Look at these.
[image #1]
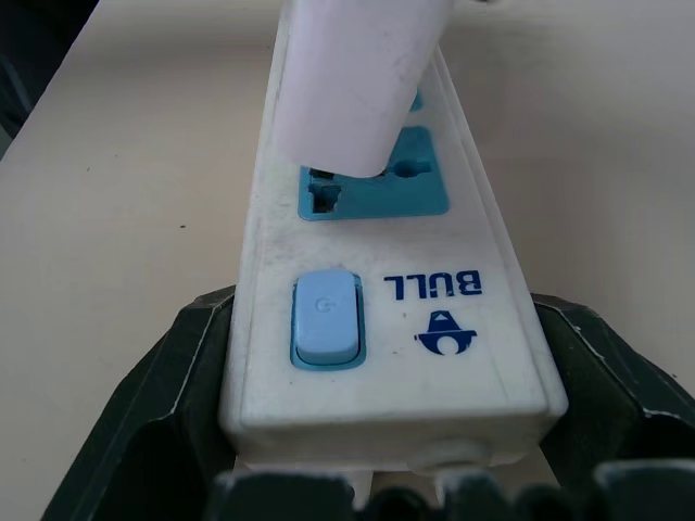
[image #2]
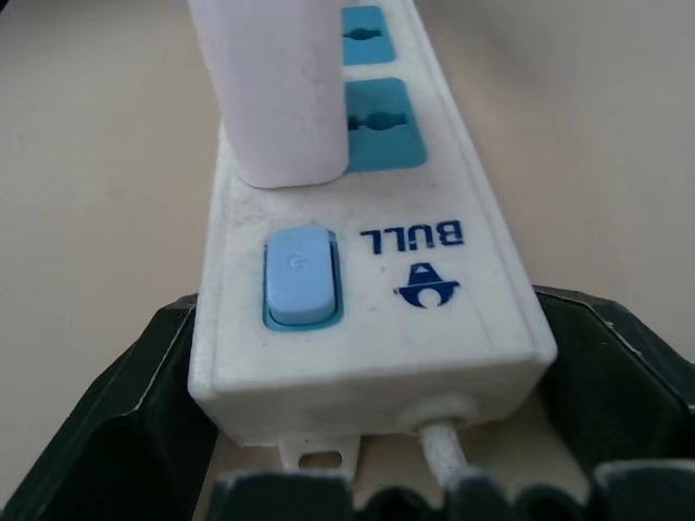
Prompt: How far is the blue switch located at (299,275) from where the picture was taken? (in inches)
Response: Around 2.7 inches

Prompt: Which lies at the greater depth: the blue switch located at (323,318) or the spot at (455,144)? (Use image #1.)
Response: The spot at (455,144)

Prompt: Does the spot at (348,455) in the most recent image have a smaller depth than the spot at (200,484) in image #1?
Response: Nope

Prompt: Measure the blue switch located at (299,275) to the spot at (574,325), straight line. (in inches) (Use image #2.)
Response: Around 1.9 inches

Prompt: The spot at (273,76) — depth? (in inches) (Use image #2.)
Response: Around 2.7 inches

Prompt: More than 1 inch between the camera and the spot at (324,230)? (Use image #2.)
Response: Yep

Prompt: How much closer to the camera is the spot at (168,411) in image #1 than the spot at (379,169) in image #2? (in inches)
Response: 1.1 inches

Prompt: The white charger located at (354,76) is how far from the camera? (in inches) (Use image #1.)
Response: Around 2.7 inches

